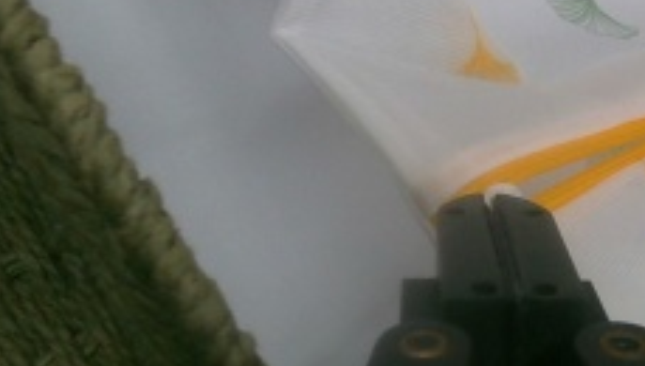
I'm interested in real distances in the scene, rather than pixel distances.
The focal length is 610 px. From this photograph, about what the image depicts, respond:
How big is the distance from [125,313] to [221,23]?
3.88 inches

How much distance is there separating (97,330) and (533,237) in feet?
0.41

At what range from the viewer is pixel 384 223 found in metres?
0.22

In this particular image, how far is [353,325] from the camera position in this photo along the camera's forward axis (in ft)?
0.67

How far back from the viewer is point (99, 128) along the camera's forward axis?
17.7 cm

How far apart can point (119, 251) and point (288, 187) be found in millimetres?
56

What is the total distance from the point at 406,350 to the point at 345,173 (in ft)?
0.49

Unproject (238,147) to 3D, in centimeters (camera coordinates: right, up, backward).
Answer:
(-2.6, 1.1, -20.5)

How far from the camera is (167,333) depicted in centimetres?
17.6

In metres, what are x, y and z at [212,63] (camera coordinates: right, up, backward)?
(-0.034, 0.039, -0.209)

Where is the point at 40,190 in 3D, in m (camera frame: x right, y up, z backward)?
(-0.073, -0.002, -0.176)

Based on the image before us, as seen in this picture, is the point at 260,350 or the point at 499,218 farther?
the point at 260,350

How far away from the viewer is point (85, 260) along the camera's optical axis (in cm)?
17.6

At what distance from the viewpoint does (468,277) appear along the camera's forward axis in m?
0.09

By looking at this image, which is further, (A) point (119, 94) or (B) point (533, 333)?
(A) point (119, 94)

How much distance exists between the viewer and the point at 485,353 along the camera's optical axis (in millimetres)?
79

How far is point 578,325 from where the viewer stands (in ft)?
0.25

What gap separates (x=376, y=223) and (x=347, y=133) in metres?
0.03

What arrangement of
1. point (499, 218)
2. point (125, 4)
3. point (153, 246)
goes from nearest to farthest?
point (499, 218)
point (153, 246)
point (125, 4)

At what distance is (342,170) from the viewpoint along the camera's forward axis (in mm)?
218

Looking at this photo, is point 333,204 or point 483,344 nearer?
point 483,344

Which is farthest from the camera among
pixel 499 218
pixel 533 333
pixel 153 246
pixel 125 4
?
pixel 125 4

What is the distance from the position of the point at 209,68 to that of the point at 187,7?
2.2 cm
